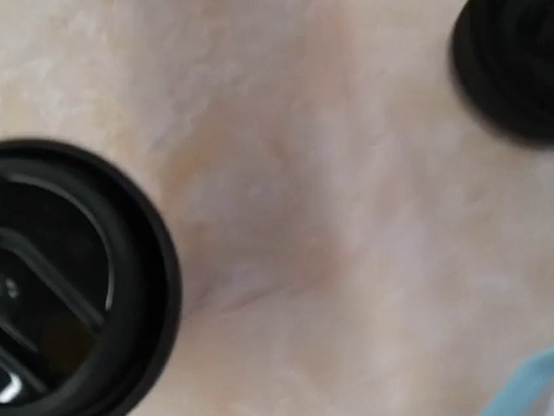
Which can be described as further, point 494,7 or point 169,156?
point 169,156

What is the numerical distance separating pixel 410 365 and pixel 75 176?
7.08 inches

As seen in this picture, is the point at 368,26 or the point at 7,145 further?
the point at 368,26

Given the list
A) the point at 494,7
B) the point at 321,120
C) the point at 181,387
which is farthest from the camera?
the point at 321,120

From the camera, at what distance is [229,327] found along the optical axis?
0.291 meters

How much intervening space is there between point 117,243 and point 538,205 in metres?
0.220

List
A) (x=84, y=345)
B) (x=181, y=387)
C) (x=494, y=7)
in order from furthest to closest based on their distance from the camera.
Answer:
1. (x=181, y=387)
2. (x=494, y=7)
3. (x=84, y=345)

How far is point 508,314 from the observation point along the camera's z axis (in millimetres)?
298

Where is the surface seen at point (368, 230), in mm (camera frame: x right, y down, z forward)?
(42, 10, 304)

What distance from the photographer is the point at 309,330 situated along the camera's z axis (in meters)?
0.292

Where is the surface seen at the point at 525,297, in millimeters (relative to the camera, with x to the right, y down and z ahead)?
(117, 42, 300)

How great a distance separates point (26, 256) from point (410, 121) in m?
0.206

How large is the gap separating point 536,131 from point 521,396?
12.1 cm

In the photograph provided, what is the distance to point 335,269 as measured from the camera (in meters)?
0.299

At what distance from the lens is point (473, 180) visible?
1.027ft

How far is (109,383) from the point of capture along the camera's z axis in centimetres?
16.6

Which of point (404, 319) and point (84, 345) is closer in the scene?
point (84, 345)

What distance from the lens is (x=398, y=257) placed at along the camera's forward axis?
30.2cm

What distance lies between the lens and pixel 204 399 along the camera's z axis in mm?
283

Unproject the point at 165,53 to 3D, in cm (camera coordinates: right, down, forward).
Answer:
(-5.4, -7.5, 32.0)

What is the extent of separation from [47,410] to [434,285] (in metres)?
0.191

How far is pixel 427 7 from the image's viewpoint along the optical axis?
0.335 metres

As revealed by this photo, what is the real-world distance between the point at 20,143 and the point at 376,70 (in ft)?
0.630
